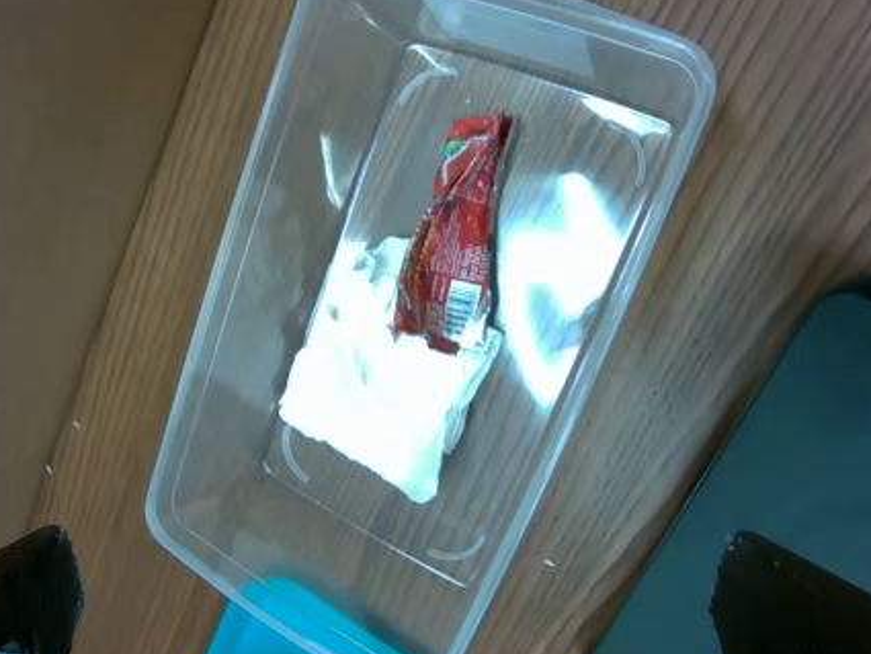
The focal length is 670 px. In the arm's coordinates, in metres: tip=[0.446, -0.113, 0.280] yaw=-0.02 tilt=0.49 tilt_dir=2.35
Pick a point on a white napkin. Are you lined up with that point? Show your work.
White napkin: pixel (380, 392)
Where the gripper would land: (588, 340)
Offset right in the picture ≈ -0.120 m
Offset up in the picture ≈ -0.036 m
Picture right, in the arm's axes = (cos(yaw), sin(yaw)) = (cos(-0.02), sin(-0.02)) = (1.000, -0.020)
Picture up, in the arm's axes = (-sin(yaw), cos(yaw)) = (0.020, 1.000)
Move = offset right × picture right + offset up × picture up = -0.120 × (1.000, -0.020) + (-0.036) × (0.020, 1.000) = (-0.121, -0.034) m
Target = tip + move = (0.446, -0.113) + (-0.121, -0.034) = (0.325, -0.147) m
Length of the move = √((-0.121)² + (-0.034)²) = 0.126 m
Lined up (within 0.02 m)? 0.126 ≥ 0.02, so no
